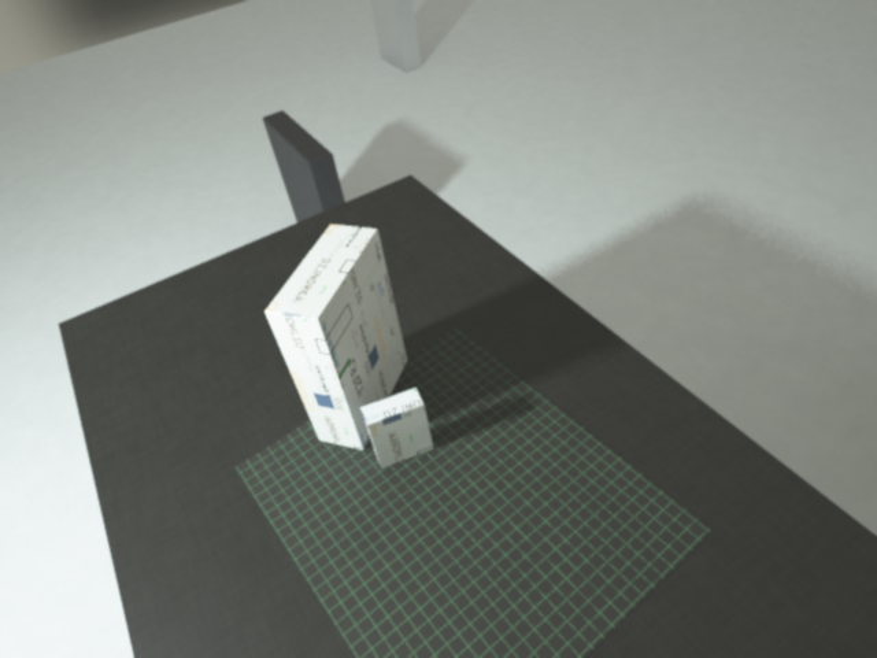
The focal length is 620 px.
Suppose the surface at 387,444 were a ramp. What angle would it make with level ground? 90°
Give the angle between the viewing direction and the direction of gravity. 46°
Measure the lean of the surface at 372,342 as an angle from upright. 0°
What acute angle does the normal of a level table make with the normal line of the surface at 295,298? 0°
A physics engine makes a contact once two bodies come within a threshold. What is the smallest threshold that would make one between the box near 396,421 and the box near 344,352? 14 mm
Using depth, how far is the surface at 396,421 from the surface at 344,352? 91 mm
